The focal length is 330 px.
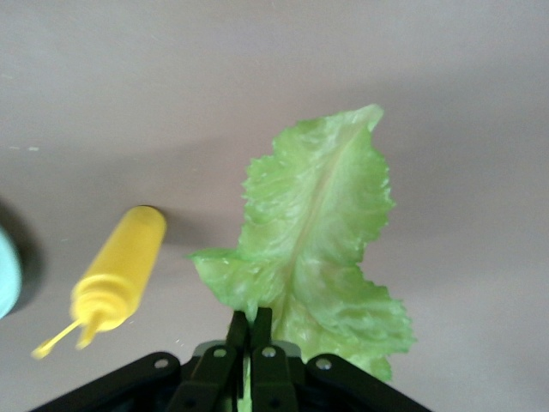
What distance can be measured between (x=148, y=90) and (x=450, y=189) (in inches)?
14.03

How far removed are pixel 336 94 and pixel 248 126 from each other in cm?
9.7

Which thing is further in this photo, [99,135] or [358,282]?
[99,135]

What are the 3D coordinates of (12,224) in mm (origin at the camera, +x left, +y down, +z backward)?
(298, 19, -371)

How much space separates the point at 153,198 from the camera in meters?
0.37

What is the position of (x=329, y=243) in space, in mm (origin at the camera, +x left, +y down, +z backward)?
(-27, 18, -169)

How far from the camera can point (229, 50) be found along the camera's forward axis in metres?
0.32

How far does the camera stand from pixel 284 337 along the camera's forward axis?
0.550 ft

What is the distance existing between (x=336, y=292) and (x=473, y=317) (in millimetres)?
431

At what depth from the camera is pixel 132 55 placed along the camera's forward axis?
31.2 centimetres

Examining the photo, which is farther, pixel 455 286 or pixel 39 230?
pixel 455 286

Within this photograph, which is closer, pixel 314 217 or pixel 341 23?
pixel 314 217

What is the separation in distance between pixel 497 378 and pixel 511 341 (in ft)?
0.28

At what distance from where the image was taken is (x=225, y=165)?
363 mm

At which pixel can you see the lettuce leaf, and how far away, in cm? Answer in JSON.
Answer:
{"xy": [317, 240], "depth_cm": 16.9}

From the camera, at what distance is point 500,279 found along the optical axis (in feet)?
1.52

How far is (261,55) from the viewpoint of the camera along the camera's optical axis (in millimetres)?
321

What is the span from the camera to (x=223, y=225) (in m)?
0.39
